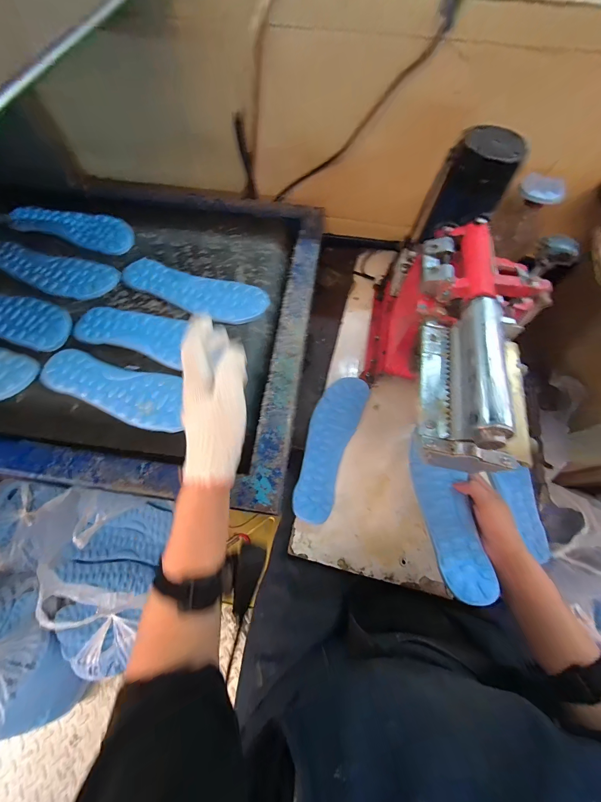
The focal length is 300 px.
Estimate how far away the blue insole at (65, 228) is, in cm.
58.6
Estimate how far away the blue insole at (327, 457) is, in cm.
52.5
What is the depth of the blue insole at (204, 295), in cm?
52.6
